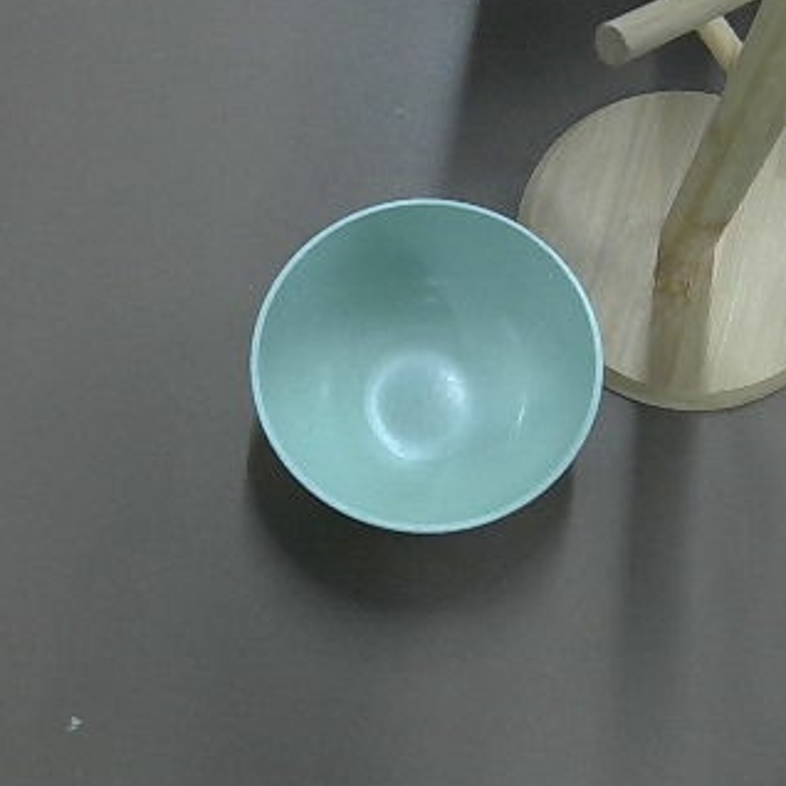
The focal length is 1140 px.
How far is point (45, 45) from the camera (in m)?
0.537
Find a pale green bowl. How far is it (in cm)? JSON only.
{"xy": [426, 337], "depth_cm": 48.6}
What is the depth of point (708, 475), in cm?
48.4
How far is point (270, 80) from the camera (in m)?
0.535
